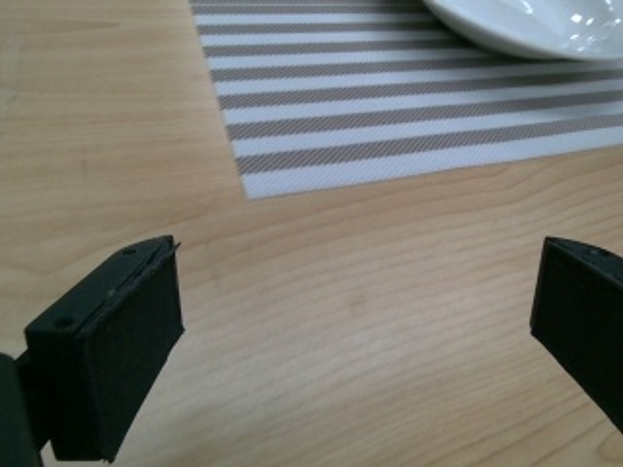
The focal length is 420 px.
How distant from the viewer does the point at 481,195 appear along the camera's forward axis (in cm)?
21.5

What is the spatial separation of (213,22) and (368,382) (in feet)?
0.731

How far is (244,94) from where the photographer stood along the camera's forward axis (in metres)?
0.221

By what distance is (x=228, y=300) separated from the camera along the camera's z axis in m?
0.161

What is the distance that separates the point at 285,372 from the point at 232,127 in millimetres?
120

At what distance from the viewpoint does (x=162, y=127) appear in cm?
20.0

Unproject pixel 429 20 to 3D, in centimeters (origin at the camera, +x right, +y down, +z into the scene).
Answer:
(8.7, -15.7, 30.8)

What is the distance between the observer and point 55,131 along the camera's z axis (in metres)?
0.187

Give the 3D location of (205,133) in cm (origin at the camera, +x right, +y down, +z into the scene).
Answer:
(-5.1, -4.8, 20.3)

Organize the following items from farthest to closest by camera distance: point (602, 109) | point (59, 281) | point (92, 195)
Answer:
point (602, 109)
point (92, 195)
point (59, 281)

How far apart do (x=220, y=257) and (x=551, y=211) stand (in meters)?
0.170

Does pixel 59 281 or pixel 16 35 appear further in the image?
pixel 16 35

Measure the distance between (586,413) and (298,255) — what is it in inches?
4.99

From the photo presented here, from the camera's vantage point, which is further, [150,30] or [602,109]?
[602,109]

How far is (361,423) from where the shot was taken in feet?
0.471

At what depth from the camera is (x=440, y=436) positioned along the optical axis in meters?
0.145

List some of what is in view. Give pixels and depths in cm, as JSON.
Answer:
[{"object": "striped mat", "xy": [452, 107], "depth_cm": 25.1}]

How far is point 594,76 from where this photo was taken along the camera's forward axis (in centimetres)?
30.8
